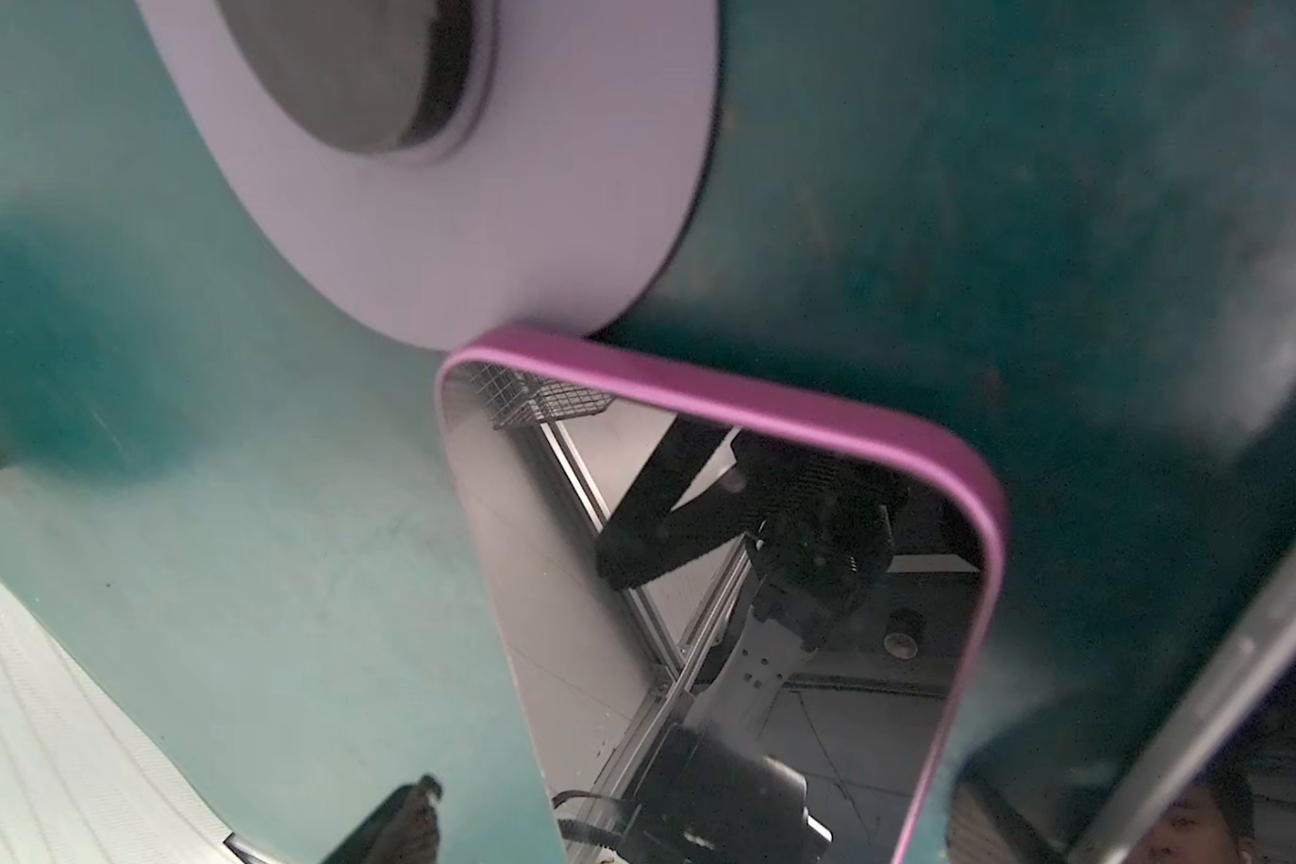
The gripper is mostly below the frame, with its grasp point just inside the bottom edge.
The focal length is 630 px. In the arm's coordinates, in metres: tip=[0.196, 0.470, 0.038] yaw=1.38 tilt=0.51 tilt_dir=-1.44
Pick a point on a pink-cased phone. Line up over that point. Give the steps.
Pink-cased phone: at (738, 615)
Spot straight below the gripper: (726, 735)
Error right in the image ≈ 0.001 m
Error up in the image ≈ 0.028 m
Image right, in the arm's axes = (cos(yaw), sin(yaw)) = (cos(1.38), sin(1.38)) = (0.190, 0.982)
Image up, in the arm's axes = (-sin(yaw), cos(yaw)) = (-0.982, 0.190)
Move = error right · image right + error up · image up = 0.001 · (0.190, 0.982) + 0.028 · (-0.982, 0.190) = (-0.027, 0.006) m
Goal = tip + move = (0.196, 0.470) + (-0.027, 0.006) = (0.169, 0.476) m
Distance to move = √((-0.027)² + 0.006²) = 0.028 m
Lined up before the move (within 0.02 m)? 0.028 ≥ 0.02, so no
